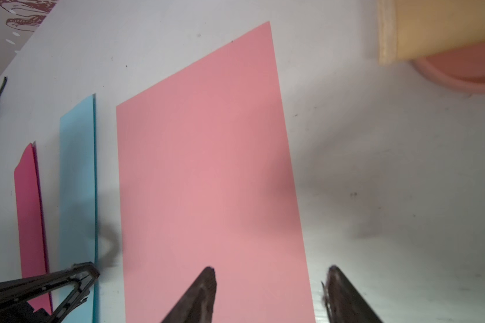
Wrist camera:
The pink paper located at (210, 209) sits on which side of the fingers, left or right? left
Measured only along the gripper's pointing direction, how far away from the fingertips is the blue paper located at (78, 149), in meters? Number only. 0.187
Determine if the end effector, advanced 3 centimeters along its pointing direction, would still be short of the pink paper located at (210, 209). yes
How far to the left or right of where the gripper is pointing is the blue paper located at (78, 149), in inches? left by 10.6
